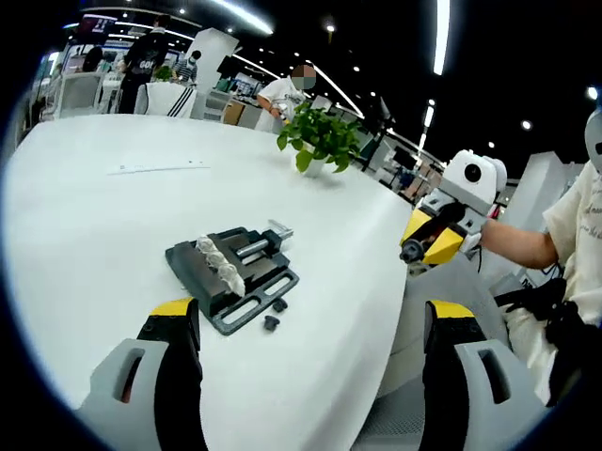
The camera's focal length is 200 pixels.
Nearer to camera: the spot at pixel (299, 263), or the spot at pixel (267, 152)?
The spot at pixel (299, 263) is closer.
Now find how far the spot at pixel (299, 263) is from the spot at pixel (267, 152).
That's roughly 683 millimetres.
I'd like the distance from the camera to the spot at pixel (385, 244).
The camera is 583 millimetres from the spot at pixel (385, 244).
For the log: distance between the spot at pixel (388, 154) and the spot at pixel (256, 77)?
roughly 4538 millimetres
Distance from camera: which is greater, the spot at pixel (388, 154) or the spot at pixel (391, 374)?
The spot at pixel (388, 154) sits farther back.
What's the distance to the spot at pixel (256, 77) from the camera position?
That's 4771 millimetres.
